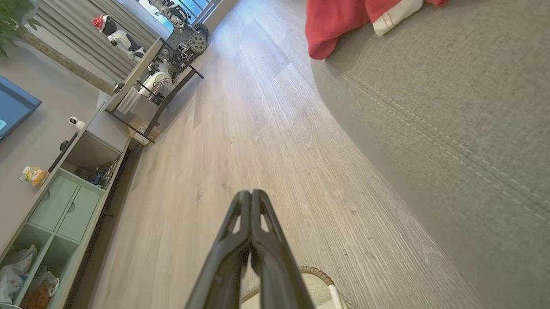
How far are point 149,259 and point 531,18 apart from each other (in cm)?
135.5

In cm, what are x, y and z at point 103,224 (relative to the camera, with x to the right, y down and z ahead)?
(-135.0, 55.8, 200.6)

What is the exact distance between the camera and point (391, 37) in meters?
0.282

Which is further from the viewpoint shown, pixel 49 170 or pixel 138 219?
pixel 49 170

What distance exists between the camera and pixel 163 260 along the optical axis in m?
1.085

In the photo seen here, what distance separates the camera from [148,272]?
1.118m

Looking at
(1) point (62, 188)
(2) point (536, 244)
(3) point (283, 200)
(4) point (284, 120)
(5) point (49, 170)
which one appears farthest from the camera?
(5) point (49, 170)

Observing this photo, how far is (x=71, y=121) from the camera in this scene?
2.270 meters

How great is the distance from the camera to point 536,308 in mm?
171

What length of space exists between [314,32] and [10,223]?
2110mm

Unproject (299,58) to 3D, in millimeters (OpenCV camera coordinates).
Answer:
(113, -438, 1259)

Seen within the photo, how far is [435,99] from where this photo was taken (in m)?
0.222

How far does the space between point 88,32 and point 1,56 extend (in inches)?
40.36

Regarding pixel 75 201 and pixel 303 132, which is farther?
pixel 75 201

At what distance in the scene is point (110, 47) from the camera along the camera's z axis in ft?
10.367

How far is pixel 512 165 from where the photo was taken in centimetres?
17.1

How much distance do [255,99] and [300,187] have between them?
68.1 cm

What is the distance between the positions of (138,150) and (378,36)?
2.668m

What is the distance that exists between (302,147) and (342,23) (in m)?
0.588

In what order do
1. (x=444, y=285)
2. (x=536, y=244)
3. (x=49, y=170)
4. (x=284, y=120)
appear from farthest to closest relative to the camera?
(x=49, y=170), (x=284, y=120), (x=444, y=285), (x=536, y=244)

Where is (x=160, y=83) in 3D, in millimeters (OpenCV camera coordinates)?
(-1218, -756, 2792)

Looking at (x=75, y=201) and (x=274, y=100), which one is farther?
(x=75, y=201)

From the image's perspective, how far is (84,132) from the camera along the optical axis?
1954mm
